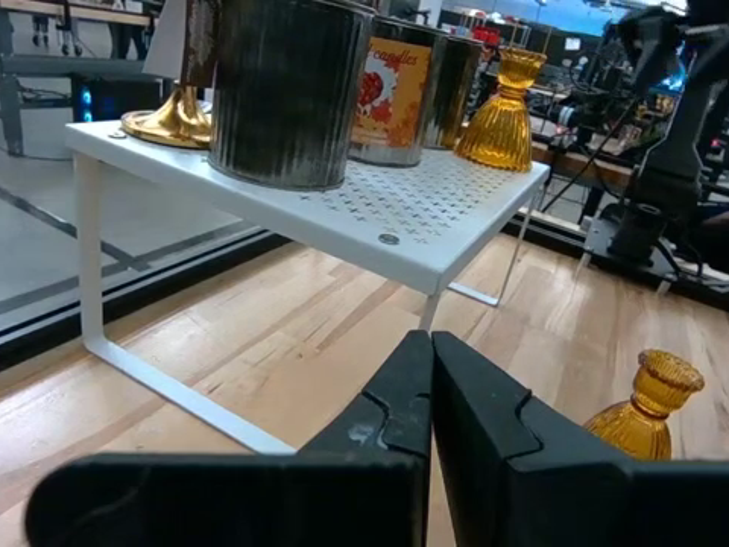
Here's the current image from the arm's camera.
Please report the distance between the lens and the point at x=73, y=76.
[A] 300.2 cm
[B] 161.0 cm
[A]

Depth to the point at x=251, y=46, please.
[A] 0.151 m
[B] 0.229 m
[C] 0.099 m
[B]

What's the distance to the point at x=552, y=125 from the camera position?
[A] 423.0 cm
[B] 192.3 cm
[B]

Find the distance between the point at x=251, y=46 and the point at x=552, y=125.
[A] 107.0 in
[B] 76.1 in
[B]

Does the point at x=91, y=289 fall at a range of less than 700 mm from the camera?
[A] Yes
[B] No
[A]

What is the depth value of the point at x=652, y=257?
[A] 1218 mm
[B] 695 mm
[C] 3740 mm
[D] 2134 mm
[B]

